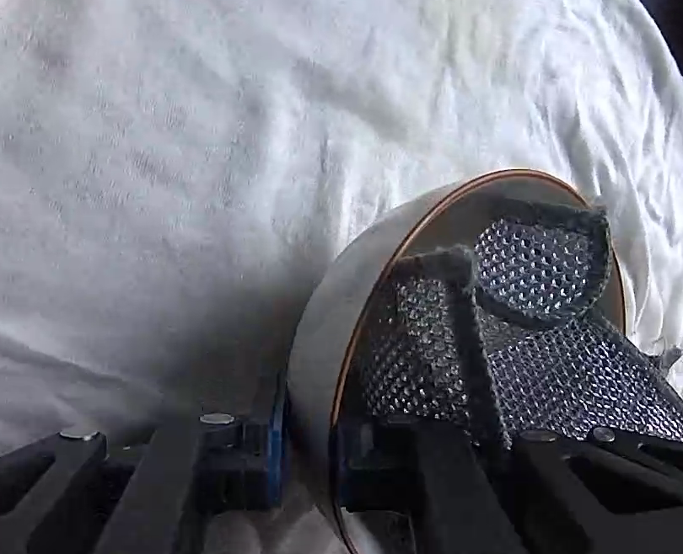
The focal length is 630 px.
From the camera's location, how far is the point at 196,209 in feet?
0.56

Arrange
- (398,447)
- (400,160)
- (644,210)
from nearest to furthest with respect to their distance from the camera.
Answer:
(398,447)
(400,160)
(644,210)

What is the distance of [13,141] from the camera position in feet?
0.46

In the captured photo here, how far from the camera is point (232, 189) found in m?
0.17

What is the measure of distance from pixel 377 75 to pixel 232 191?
0.212ft

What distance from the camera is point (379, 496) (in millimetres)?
100

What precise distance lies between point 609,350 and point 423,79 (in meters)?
0.11

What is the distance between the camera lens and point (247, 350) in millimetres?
181

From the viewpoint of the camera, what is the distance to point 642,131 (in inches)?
11.39

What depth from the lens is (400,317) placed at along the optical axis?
0.12m

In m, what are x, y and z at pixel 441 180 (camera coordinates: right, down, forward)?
(0.035, -0.033, 0.217)

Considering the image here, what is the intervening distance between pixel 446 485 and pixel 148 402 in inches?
4.25

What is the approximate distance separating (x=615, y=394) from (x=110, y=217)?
14.8cm

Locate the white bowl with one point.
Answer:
(354, 283)

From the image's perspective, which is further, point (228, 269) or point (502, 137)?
point (502, 137)

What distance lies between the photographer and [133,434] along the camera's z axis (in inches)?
6.44

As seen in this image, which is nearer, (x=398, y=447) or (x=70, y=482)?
(x=70, y=482)

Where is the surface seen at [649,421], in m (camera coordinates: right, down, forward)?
(0.093, 0.044, 0.171)

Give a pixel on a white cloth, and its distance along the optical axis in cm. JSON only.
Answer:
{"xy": [143, 55], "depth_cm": 15.7}
